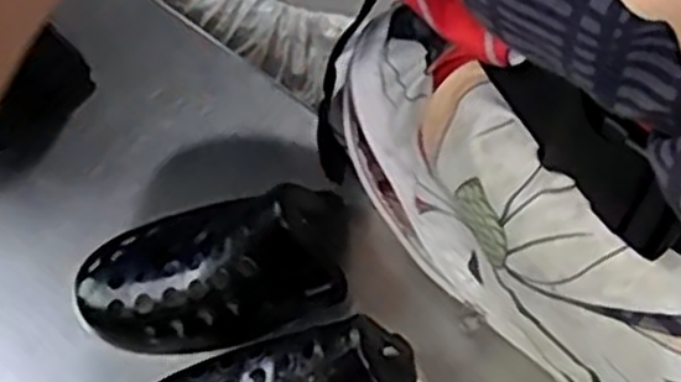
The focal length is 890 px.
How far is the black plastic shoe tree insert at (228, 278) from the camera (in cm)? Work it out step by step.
Endpoints: (78, 313), (347, 238)
Real size ≈ 13.1 cm
Size in pixels = sqrt((347 - 78)^2 + (313 - 238)^2) = 279 px
Distance from the camera = focal length * real size / size in pixels = 890 * 13.1 / 279 = 41.8 cm
